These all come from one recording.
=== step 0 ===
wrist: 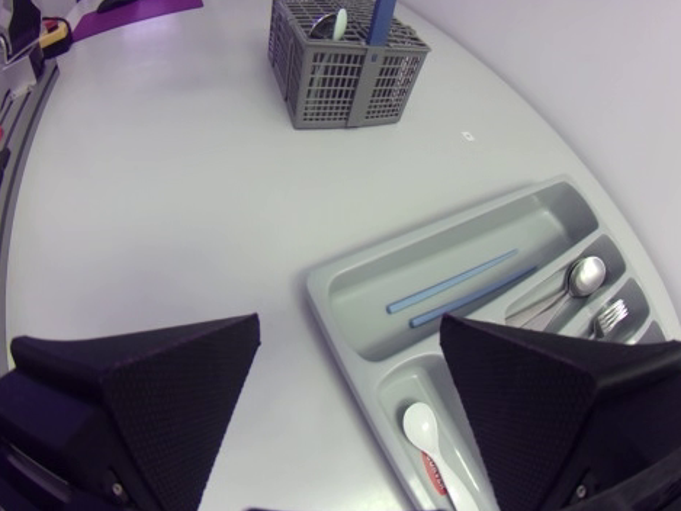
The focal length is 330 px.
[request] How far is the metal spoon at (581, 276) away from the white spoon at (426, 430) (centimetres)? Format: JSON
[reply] {"value_cm": 25.8}
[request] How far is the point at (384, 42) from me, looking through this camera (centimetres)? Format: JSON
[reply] {"value_cm": 27.2}
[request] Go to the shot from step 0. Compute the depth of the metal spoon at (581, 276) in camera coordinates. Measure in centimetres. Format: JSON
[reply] {"value_cm": 31.3}
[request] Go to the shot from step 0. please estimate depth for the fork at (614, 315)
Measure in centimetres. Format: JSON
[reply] {"value_cm": 29.4}
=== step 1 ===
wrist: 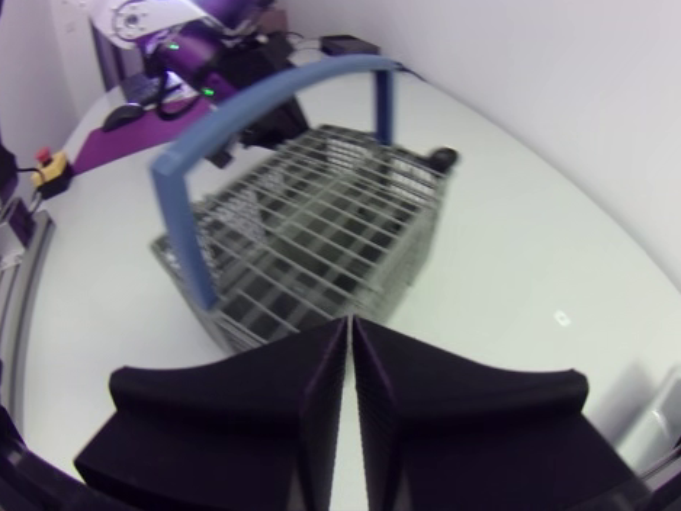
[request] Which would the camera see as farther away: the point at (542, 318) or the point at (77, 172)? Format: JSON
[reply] {"value": "point at (77, 172)"}
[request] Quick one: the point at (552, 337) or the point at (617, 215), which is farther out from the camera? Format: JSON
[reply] {"value": "point at (617, 215)"}
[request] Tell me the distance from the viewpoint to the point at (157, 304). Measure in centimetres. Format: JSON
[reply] {"value_cm": 31.7}
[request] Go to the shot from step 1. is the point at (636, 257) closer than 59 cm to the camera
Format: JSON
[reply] {"value": true}
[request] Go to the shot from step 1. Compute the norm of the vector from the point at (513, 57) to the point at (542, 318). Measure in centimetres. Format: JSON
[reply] {"value_cm": 51.7}
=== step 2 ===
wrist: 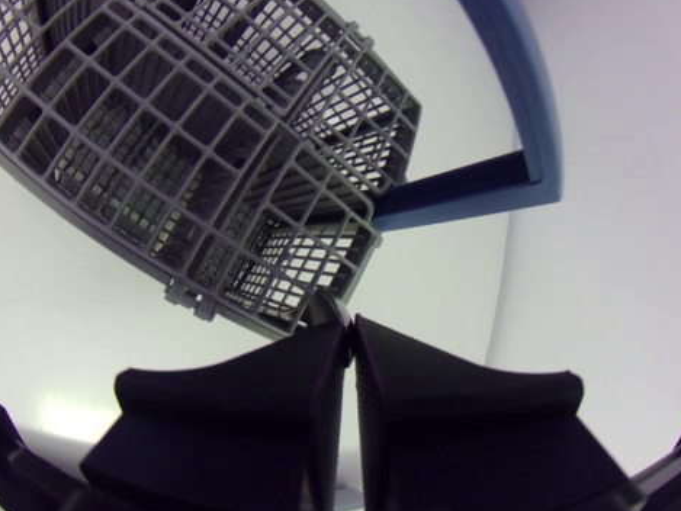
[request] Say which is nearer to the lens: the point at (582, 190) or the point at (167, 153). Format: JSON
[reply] {"value": "point at (167, 153)"}
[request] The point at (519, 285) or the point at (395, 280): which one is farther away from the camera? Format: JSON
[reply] {"value": "point at (519, 285)"}
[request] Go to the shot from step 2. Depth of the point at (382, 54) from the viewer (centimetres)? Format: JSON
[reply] {"value_cm": 32.0}
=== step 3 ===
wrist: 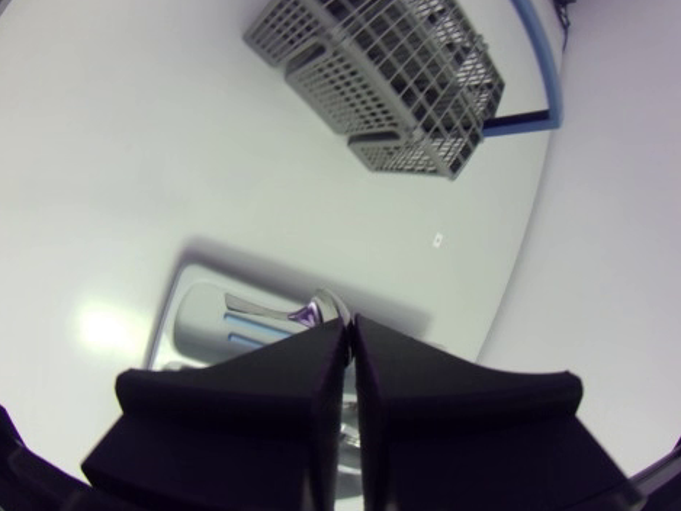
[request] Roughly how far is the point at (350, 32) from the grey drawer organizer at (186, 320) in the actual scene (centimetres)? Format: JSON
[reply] {"value_cm": 28.5}
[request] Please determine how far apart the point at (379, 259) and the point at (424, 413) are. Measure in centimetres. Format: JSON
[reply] {"value_cm": 36.9}
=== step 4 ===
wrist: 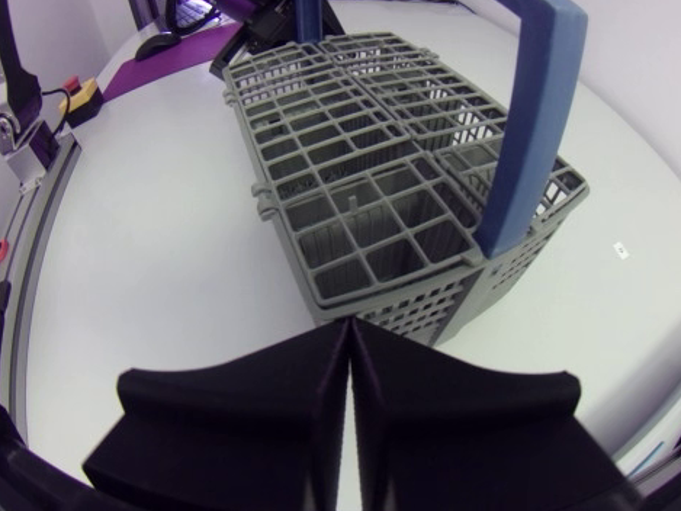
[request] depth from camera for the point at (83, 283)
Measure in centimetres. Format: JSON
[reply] {"value_cm": 25.8}
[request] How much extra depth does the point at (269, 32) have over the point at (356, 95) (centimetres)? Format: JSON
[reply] {"value_cm": 3.4}
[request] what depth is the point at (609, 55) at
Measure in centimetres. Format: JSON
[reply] {"value_cm": 34.6}
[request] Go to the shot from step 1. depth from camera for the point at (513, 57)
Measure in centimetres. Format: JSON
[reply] {"value_cm": 50.2}
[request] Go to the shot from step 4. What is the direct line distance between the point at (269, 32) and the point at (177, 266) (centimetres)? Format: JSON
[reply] {"value_cm": 20.9}
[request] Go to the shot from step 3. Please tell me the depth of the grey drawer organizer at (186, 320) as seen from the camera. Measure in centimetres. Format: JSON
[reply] {"value_cm": 29.2}
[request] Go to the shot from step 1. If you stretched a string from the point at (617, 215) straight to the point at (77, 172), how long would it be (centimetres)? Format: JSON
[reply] {"value_cm": 102.9}
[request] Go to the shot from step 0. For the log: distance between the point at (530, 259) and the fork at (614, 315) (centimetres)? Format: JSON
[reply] {"value_cm": 14.1}
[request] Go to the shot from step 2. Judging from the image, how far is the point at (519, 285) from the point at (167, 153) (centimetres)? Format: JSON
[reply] {"value_cm": 50.4}
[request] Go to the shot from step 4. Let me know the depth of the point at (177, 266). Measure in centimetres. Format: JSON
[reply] {"value_cm": 26.4}
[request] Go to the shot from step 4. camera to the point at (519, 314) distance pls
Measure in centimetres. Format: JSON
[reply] {"value_cm": 22.1}
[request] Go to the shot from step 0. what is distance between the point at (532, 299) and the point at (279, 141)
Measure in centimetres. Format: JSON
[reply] {"value_cm": 32.6}
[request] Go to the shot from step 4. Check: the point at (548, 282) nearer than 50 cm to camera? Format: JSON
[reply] {"value": true}
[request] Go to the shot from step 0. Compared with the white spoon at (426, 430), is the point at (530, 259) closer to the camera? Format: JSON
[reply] {"value": false}
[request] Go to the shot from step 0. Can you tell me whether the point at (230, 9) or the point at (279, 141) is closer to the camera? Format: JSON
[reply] {"value": "point at (279, 141)"}
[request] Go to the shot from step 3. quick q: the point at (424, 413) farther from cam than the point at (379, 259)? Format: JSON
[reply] {"value": false}
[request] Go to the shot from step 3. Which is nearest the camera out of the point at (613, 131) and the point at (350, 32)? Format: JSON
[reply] {"value": "point at (350, 32)"}
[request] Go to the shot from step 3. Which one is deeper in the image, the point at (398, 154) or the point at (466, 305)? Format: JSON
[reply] {"value": "point at (466, 305)"}
